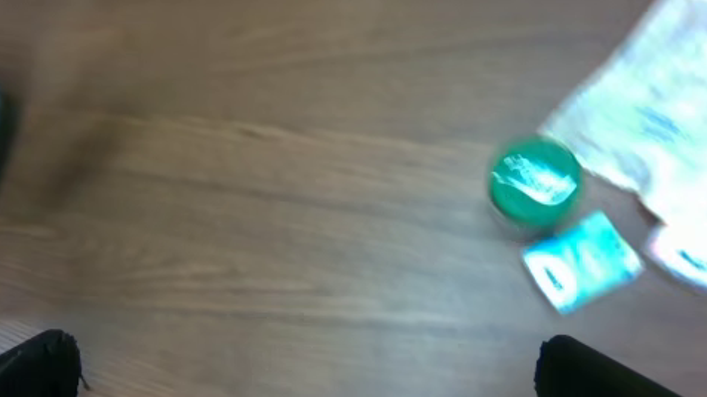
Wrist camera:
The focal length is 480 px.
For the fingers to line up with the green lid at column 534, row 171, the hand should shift 0.162 meters right.
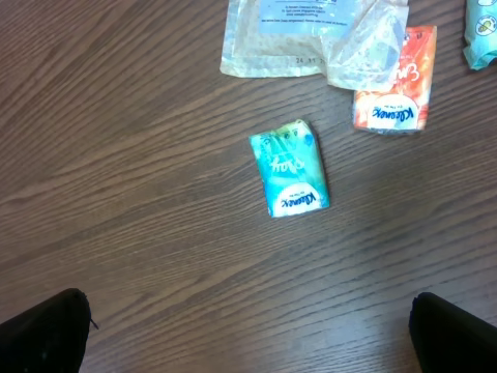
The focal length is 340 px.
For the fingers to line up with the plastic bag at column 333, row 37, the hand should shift 0.060 meters right.
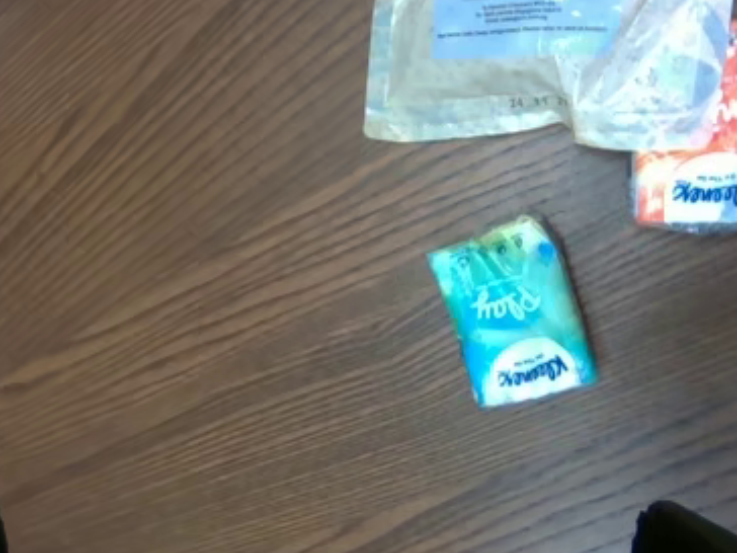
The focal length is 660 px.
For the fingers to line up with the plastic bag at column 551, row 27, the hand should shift 0.088 meters right.
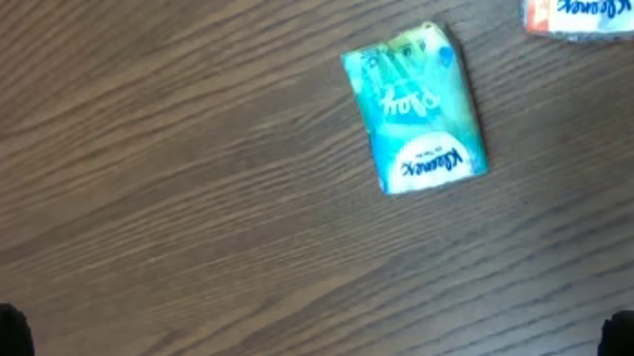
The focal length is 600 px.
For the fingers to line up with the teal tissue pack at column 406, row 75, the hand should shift 0.039 meters right.
